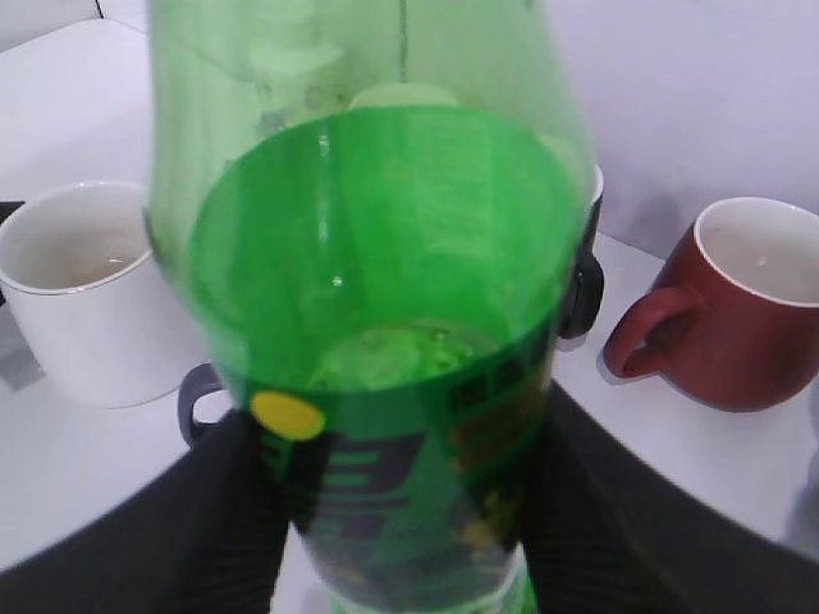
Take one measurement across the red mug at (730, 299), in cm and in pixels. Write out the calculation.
Real size ≈ 9.2 cm
Edges: (698, 400), (762, 199)
Size in the image = √((762 − 698)² + (400 − 199)²) = 211 px
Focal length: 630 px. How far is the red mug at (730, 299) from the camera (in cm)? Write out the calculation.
Depth = focal length × real size / size in the image = 630 × 9.2 / 211 = 27.5 cm
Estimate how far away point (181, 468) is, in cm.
8.4
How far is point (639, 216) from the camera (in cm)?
35.0
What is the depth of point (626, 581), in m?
0.06
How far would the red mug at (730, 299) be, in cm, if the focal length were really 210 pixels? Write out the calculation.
Depth = focal length × real size / size in the image = 210 × 9.2 / 211 = 9.2 cm
